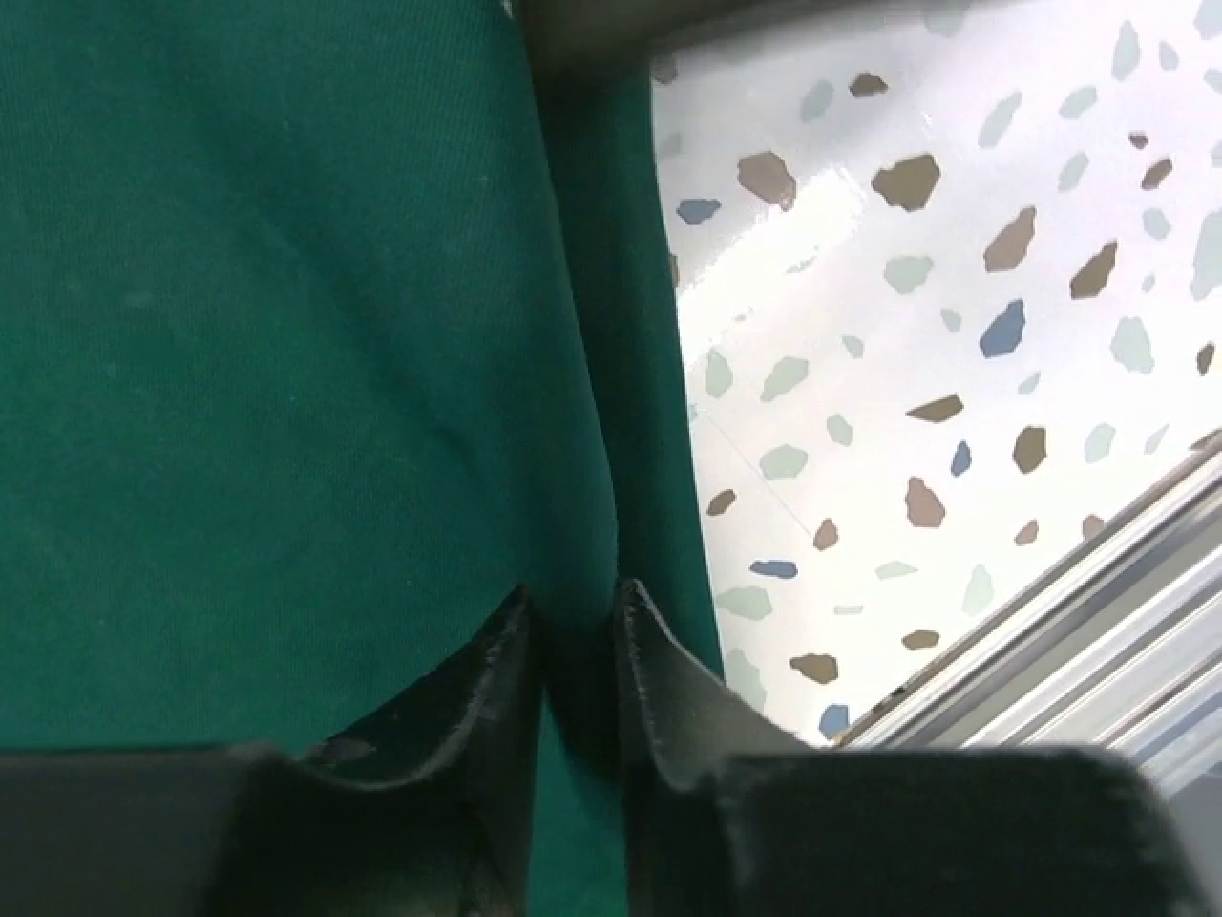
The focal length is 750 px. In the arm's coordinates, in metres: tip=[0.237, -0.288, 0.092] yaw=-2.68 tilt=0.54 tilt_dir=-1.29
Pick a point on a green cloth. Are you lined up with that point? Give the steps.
Green cloth: pixel (340, 373)
Where the gripper would land: (579, 567)
Gap right in the picture ≈ -0.054 m
Gap up in the picture ≈ 0.033 m
Picture right, in the arm's axes = (cos(yaw), sin(yaw)) = (cos(-2.68), sin(-2.68)) = (-0.895, -0.445)
Picture up, in the arm's axes = (-sin(yaw), cos(yaw)) = (0.445, -0.895)
Move = gap right × picture right + gap up × picture up = -0.054 × (-0.895, -0.445) + 0.033 × (0.445, -0.895) = (0.063, -0.006) m
New position = tip + move = (0.237, -0.288) + (0.063, -0.006) = (0.300, -0.294) m
Length of the move = √(0.063² + (-0.006)²) = 0.063 m
Lined up (within 0.02 m)? 0.063 ≥ 0.02, so no
